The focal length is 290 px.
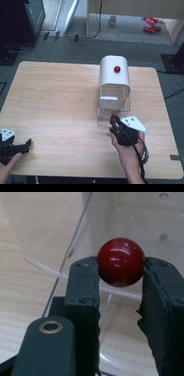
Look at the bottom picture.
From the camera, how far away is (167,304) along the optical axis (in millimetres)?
77

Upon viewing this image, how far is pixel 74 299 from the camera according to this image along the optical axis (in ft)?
0.253

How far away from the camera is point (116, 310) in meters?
0.254

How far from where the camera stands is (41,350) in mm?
63

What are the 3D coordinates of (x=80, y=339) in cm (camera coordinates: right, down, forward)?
(-0.3, 1.4, 7.7)

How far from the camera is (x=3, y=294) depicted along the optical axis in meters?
0.282

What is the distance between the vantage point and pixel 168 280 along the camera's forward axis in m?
0.087

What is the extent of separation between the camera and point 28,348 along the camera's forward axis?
6.4 cm

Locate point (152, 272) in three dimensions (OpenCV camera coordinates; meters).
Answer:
(0.020, -0.004, 0.094)

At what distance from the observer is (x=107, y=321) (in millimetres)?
247

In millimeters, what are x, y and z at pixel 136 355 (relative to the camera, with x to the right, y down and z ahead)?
(34, 54, 226)

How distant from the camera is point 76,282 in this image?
0.087 meters

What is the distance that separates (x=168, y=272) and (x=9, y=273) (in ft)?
0.761
